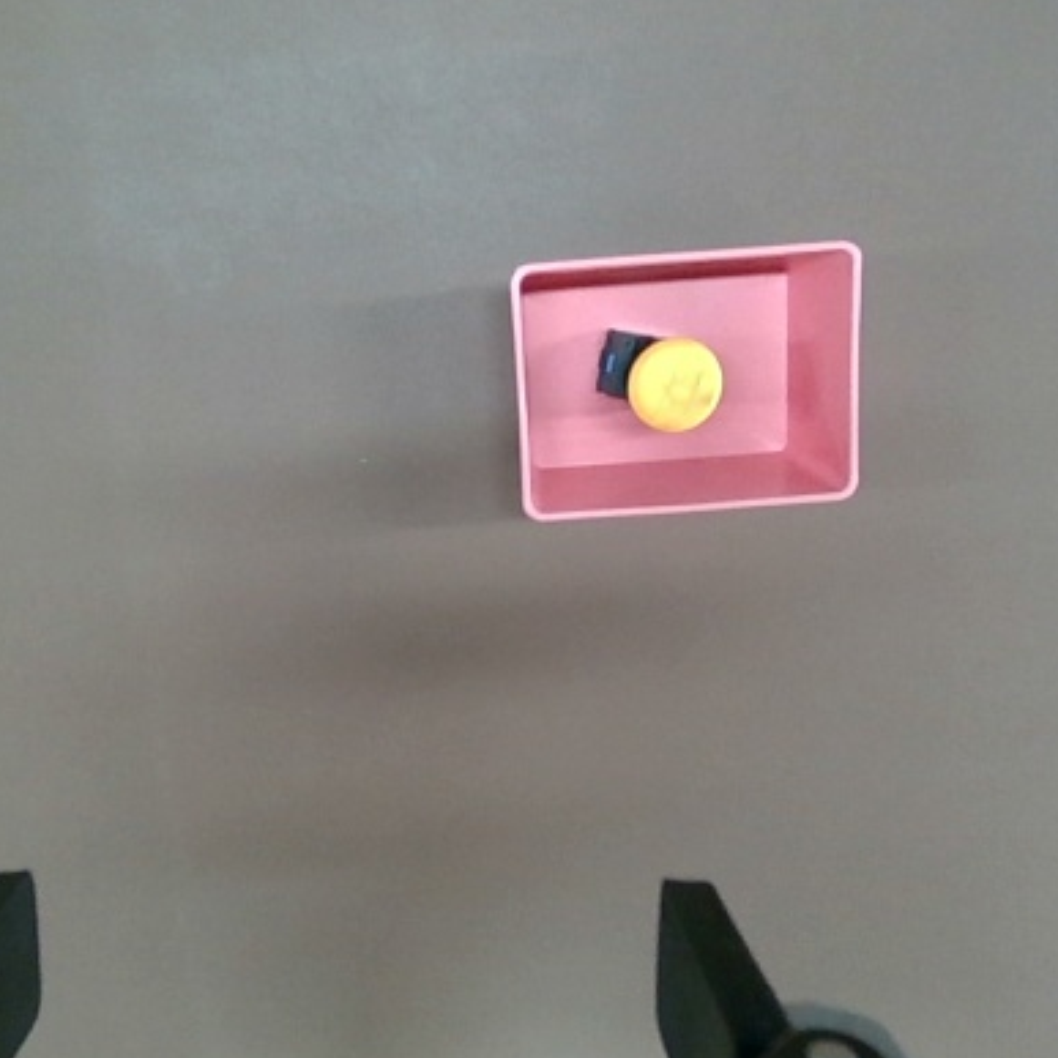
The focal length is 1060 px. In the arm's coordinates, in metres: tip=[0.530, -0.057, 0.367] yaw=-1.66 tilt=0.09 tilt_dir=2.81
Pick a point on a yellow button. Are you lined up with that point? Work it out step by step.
Yellow button: pixel (673, 381)
Spot straight below the gripper: (414, 488)
Gap right in the picture ≈ 0.108 m
Gap up in the picture ≈ 0.058 m
Picture right, in the arm's axes = (cos(yaw), sin(yaw)) = (cos(-1.66), sin(-1.66)) = (-0.089, -0.996)
Picture up, in the arm's axes = (-sin(yaw), cos(yaw)) = (0.996, -0.089)
Move = gap right × picture right + gap up × picture up = 0.108 × (-0.089, -0.996) + 0.058 × (0.996, -0.089) = (0.048, -0.113) m
New position = tip + move = (0.530, -0.057) + (0.048, -0.113) = (0.578, -0.170) m
Length of the move = √(0.048² + (-0.113)²) = 0.123 m
Lined up (within 0.02 m)? 0.123 ≥ 0.02, so no
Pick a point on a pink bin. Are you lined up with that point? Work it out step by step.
Pink bin: pixel (777, 310)
Spot straight below the gripper: (414, 488)
Gap right in the picture ≈ 0.174 m
Gap up in the picture ≈ 0.085 m
Picture right, in the arm's axes = (cos(yaw), sin(yaw)) = (cos(-1.66), sin(-1.66)) = (-0.089, -0.996)
Picture up, in the arm's axes = (-sin(yaw), cos(yaw)) = (0.996, -0.089)
Move = gap right × picture right + gap up × picture up = 0.174 × (-0.089, -0.996) + 0.085 × (0.996, -0.089) = (0.069, -0.181) m
New position = tip + move = (0.530, -0.057) + (0.069, -0.181) = (0.599, -0.238) m
Length of the move = √(0.069² + (-0.181)²) = 0.194 m
Lined up (within 0.02 m)? 0.194 ≥ 0.02, so no
